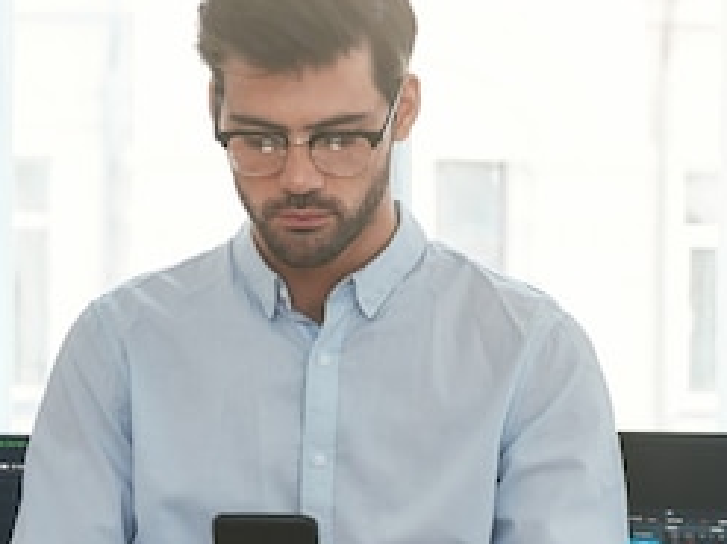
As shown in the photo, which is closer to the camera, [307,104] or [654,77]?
[307,104]

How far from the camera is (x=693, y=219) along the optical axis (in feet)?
9.53

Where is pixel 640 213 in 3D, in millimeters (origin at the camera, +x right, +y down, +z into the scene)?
(376, -80, 2890)

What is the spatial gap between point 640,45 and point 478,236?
1.11ft

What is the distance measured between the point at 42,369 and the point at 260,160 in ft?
3.86

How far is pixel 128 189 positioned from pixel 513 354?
1.15 meters

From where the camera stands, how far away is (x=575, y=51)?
2.88 m

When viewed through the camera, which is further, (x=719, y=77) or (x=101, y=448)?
(x=719, y=77)

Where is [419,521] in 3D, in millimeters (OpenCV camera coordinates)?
(47, 211, 1776)

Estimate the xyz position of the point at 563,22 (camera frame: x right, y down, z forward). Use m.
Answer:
(0.27, -0.34, 2.88)

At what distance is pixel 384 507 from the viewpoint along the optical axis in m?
1.79

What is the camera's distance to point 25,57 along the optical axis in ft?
9.45

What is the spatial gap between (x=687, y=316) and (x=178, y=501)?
125cm

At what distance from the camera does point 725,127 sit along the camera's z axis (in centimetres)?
292

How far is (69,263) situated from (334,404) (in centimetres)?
113

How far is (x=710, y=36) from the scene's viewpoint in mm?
2915

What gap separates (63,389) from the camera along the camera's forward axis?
1.86 meters

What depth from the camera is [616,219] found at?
2885mm

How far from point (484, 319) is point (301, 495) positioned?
0.23 meters

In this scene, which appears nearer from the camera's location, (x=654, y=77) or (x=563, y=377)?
(x=563, y=377)

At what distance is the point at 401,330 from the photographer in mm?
1838
